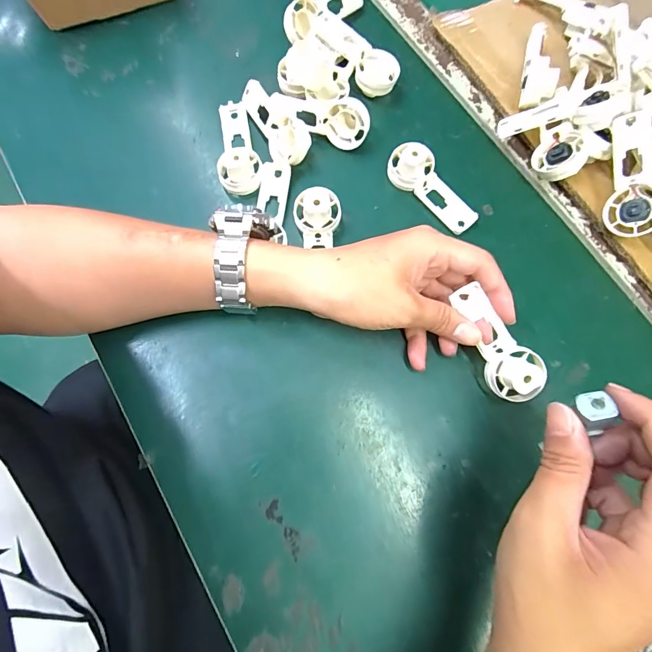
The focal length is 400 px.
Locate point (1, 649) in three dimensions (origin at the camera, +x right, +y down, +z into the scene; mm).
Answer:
(-136, 135, 166)

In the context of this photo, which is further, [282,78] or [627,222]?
[282,78]

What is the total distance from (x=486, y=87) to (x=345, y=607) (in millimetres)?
455

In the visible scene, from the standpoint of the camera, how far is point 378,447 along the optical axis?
0.999 ft

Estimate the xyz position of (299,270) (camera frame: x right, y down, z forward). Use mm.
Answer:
(-18, -37, 265)

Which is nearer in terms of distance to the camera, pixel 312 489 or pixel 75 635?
pixel 75 635

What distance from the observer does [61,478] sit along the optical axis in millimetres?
295

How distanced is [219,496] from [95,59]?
0.44 m

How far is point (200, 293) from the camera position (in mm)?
290

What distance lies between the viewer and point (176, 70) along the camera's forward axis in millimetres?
398

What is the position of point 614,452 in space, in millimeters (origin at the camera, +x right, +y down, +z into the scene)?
(151, 66, 207)

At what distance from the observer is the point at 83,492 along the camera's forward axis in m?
0.31

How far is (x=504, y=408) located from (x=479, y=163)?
22.5cm

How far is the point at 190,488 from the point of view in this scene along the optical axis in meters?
0.29

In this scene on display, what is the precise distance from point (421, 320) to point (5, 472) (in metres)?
0.28

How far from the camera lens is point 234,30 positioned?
1.344 ft

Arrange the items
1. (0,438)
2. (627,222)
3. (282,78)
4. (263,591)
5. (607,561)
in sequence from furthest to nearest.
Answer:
(282,78), (627,222), (263,591), (0,438), (607,561)

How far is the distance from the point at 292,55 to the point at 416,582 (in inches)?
17.74

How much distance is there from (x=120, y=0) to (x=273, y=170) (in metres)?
0.25

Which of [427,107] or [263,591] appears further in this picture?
[427,107]

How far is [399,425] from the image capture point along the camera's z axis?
12.15 inches

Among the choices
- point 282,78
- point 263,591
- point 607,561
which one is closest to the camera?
point 607,561

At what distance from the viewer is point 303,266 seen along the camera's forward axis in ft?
0.87
